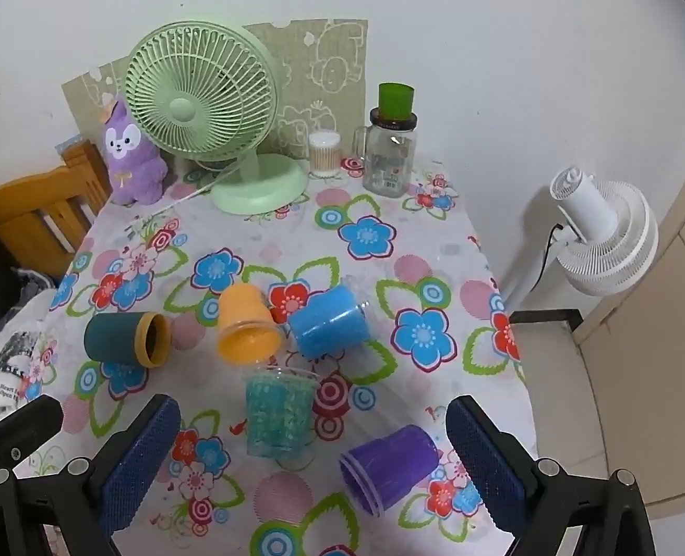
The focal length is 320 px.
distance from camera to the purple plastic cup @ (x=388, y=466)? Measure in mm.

Approximately 222 mm.

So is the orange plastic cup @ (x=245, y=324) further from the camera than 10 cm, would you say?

Yes.

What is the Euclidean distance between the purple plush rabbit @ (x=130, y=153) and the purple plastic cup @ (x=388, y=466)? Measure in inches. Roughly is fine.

Approximately 24 in.

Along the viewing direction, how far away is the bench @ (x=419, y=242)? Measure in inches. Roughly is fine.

Approximately 18 in.

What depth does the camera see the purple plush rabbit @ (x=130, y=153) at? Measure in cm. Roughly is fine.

Approximately 46 cm.

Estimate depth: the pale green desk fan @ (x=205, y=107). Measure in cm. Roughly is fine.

Approximately 31 cm.

